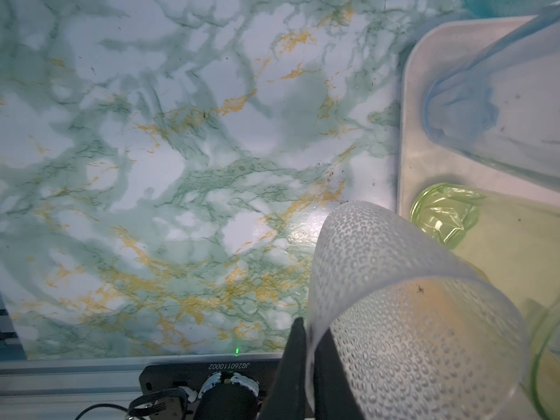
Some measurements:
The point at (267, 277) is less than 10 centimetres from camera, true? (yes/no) No
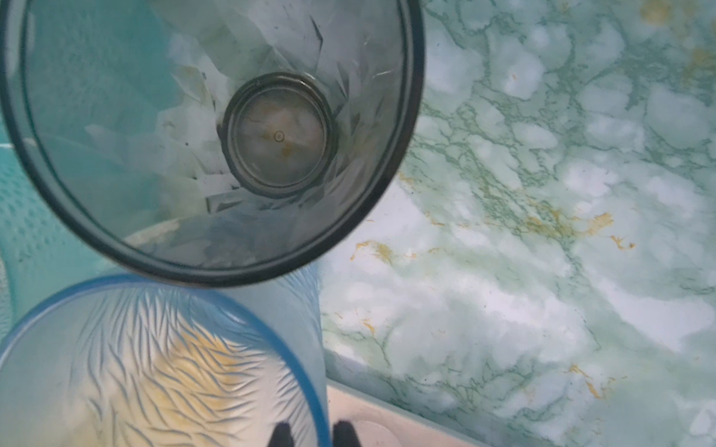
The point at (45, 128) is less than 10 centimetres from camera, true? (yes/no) Yes
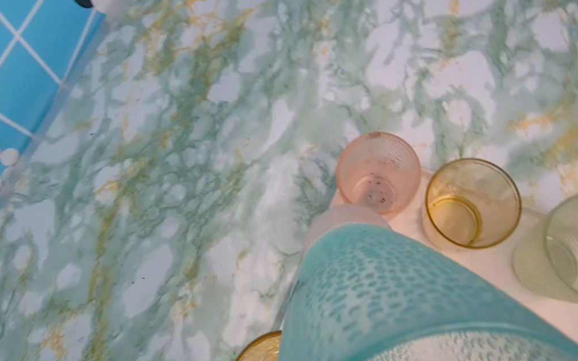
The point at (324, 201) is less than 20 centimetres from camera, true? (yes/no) No
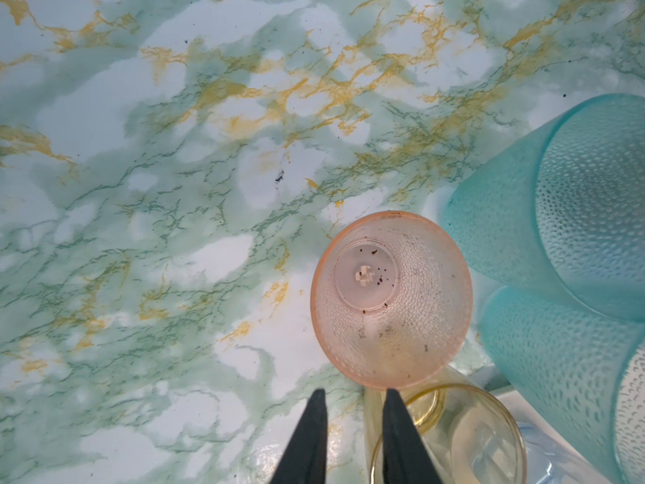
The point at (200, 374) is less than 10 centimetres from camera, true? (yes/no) No
